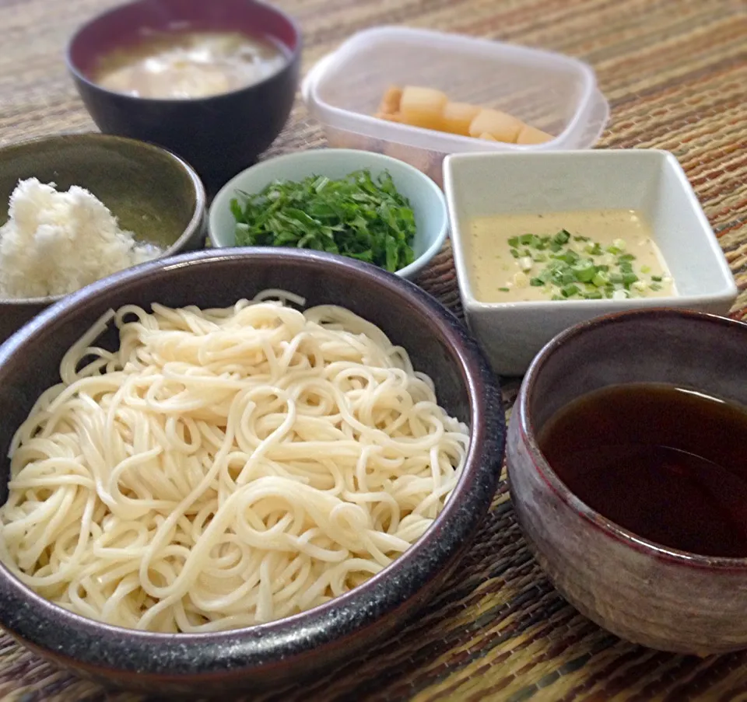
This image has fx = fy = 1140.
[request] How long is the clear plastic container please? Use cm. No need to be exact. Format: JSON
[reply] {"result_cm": 16}
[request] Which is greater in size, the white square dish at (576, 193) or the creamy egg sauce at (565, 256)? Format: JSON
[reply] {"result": "white square dish"}
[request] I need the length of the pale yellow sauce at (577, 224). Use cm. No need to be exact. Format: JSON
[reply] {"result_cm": 8}
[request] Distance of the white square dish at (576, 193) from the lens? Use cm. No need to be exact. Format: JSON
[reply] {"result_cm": 51}
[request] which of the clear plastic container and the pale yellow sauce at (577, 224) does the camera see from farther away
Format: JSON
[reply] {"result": "clear plastic container"}
